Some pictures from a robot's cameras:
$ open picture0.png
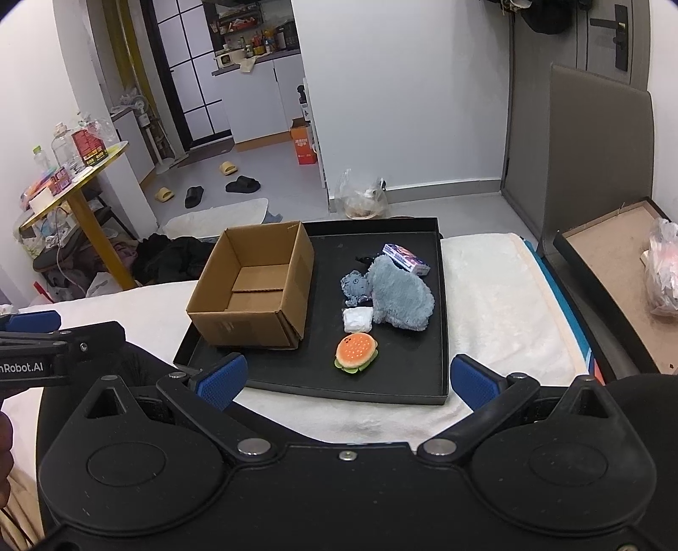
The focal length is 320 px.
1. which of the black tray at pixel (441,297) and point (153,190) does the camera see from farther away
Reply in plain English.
Point (153,190), it's more distant.
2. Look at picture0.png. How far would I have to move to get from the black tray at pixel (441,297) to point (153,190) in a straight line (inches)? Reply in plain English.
It comes to 101.0 inches.
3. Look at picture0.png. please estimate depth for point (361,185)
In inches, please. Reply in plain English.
I'd say 51.9 inches.
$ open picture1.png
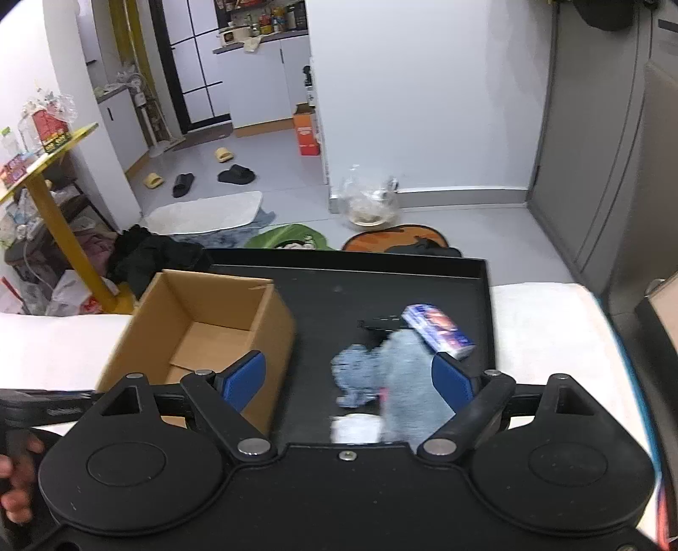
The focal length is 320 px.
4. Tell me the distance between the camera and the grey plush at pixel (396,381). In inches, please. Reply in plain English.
Somewhere near 9.8 inches.
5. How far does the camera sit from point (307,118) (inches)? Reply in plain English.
Estimated at 61.9 inches.
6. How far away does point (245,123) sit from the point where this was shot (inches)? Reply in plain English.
I'd estimate 81.4 inches.
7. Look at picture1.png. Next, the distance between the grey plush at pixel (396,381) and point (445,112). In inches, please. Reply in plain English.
Approximately 42.4 inches.
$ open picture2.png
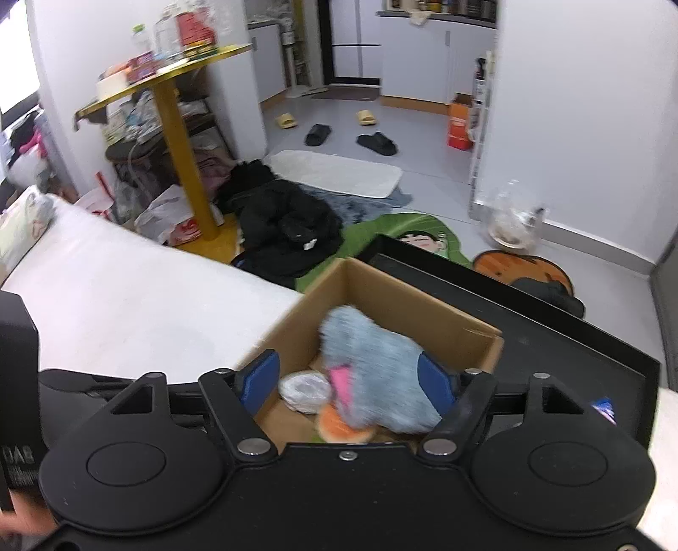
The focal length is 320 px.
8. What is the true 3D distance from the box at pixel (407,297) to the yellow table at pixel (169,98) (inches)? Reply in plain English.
Just about 35.0 inches.
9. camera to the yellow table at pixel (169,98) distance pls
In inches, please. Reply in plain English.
The depth is 27.0 inches.
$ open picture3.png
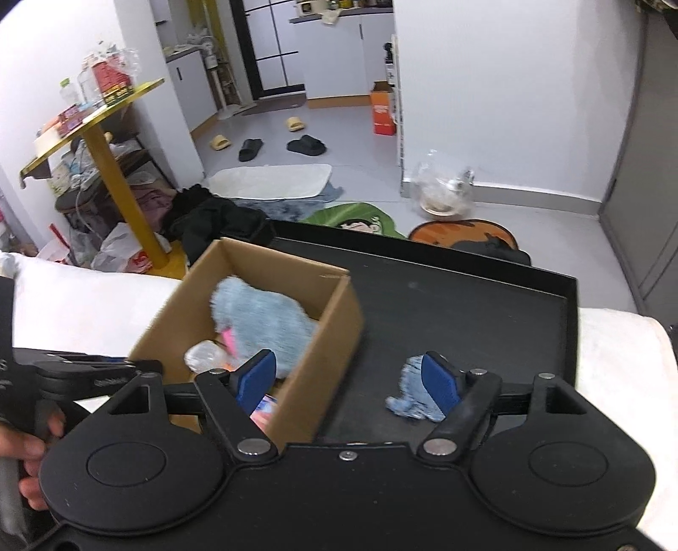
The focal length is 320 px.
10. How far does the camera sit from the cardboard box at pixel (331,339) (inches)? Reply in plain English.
Roughly 9.3 inches.
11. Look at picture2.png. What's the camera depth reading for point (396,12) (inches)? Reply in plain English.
About 58.7 inches from the camera.
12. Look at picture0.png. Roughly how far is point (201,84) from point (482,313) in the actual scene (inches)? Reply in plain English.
Approximately 120.8 inches.
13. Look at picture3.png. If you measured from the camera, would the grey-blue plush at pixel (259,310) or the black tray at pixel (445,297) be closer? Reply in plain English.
Going with the grey-blue plush.
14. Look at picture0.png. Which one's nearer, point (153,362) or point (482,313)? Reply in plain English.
Point (153,362) is closest.
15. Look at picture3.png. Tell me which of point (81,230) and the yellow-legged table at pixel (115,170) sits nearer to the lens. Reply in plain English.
the yellow-legged table at pixel (115,170)
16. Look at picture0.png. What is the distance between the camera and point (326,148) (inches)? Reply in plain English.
50.9 inches from the camera.
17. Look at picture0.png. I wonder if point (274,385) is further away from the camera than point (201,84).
no
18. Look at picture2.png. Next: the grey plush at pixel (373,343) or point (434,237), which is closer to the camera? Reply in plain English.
The grey plush at pixel (373,343) is closer to the camera.
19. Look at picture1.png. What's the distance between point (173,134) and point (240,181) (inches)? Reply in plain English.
About 62.7 inches.
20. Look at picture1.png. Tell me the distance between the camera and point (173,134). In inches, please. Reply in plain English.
I'd estimate 94.1 inches.
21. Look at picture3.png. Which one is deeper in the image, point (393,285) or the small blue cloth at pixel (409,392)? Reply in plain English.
Point (393,285), by depth.
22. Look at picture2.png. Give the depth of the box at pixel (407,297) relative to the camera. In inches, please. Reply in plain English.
It's roughly 9.9 inches from the lens.
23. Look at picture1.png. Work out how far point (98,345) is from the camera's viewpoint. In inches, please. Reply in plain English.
Looks like 14.4 inches.
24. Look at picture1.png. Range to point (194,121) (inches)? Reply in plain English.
Somewhere near 96.1 inches.
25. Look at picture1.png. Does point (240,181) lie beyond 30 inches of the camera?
yes
